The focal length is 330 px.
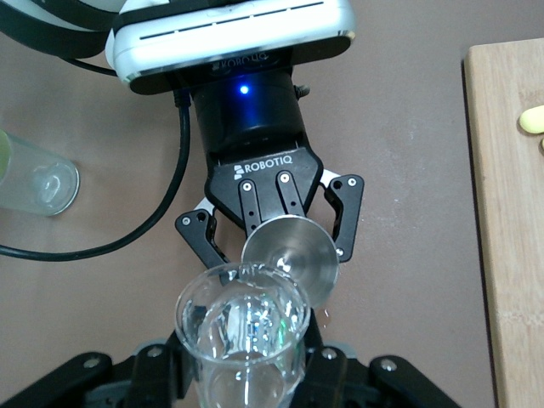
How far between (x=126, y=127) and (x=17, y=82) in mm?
186

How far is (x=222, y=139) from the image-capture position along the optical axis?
18.0 cm

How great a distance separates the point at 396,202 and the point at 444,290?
0.273 ft

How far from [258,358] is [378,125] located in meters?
0.257

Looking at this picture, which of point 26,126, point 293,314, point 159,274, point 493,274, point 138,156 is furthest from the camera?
point 26,126

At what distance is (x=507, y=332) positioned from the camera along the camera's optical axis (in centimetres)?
24.2

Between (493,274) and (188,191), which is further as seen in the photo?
(188,191)

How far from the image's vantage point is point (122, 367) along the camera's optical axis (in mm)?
115

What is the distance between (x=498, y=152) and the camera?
0.887 ft

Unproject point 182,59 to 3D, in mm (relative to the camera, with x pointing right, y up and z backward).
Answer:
(-41, 65, -146)

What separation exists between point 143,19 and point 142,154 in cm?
23.3

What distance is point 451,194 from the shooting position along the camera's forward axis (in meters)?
0.287

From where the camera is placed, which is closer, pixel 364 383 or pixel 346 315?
pixel 364 383

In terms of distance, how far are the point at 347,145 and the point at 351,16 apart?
16.9 centimetres

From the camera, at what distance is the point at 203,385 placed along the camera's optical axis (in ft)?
0.395

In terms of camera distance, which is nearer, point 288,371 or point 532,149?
point 288,371

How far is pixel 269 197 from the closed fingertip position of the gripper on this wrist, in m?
0.067

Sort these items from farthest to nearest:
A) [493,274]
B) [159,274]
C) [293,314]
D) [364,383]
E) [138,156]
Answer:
1. [138,156]
2. [159,274]
3. [493,274]
4. [293,314]
5. [364,383]

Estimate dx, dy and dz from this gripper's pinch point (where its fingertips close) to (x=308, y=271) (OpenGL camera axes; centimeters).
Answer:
(2.9, 2.5, -0.7)

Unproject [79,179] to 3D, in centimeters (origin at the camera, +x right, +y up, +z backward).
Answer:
(-22.1, 2.9, -37.1)

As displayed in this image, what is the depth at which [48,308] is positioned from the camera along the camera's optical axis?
1.130 feet

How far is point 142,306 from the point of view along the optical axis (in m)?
0.324

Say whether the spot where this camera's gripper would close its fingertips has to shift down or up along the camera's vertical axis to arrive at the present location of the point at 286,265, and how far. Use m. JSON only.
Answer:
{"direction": "up", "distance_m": 0.028}

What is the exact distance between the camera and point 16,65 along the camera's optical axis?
16.95 inches

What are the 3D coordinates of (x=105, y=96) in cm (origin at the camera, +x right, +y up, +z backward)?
(-20.1, 13.0, -38.9)

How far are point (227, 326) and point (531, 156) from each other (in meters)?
0.279

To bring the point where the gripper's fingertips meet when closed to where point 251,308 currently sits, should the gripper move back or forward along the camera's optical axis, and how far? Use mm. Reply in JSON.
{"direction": "back", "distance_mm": 34}
